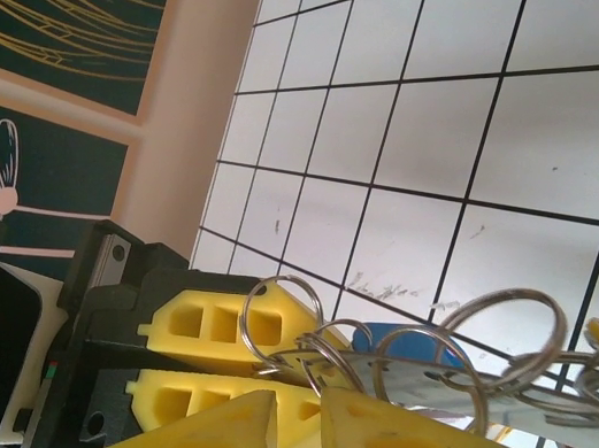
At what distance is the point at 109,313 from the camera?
0.456 feet

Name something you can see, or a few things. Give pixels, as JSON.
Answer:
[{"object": "split ring", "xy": [281, 322]}, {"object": "blue-headed key", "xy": [416, 349]}]

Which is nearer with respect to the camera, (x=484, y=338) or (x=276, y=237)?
(x=484, y=338)

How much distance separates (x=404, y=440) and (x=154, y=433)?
0.039 m

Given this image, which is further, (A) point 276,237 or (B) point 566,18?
(A) point 276,237

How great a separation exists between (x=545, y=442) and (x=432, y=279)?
13.3cm

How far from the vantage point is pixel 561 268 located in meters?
0.294

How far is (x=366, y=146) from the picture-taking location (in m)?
0.448

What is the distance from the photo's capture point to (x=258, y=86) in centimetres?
62.2

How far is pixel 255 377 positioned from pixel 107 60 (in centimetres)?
60.3

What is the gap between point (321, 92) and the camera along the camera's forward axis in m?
0.516

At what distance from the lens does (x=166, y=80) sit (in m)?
0.659

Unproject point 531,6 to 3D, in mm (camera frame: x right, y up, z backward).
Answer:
(173, 162, -347)

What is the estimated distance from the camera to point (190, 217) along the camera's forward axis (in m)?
0.705

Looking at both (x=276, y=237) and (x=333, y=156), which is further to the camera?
(x=276, y=237)

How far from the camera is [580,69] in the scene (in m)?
0.311

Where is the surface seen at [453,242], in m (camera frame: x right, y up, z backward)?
(0.120, -0.015, -0.356)

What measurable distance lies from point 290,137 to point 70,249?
34.5 cm
